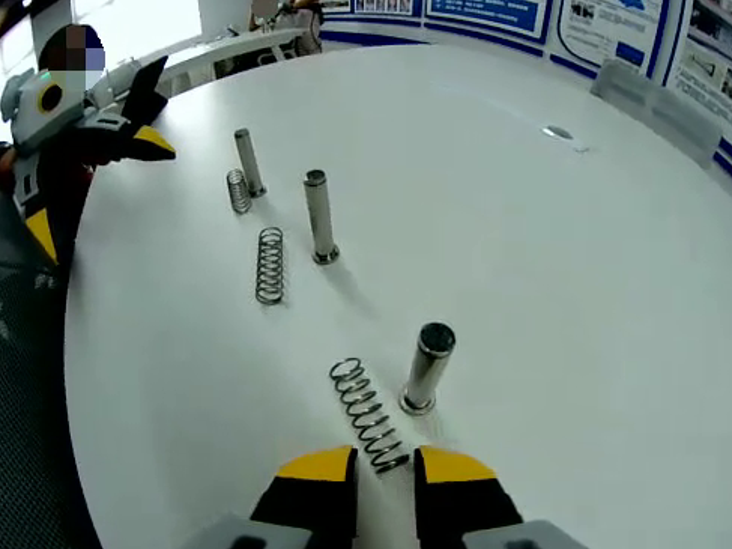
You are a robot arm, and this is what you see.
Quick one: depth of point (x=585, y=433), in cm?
11.6 cm
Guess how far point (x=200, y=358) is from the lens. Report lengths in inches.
6.0 in
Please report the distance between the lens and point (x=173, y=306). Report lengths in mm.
175 mm
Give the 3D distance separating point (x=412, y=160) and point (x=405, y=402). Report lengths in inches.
8.6 in
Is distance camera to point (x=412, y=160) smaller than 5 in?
no
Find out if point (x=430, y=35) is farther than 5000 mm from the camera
no
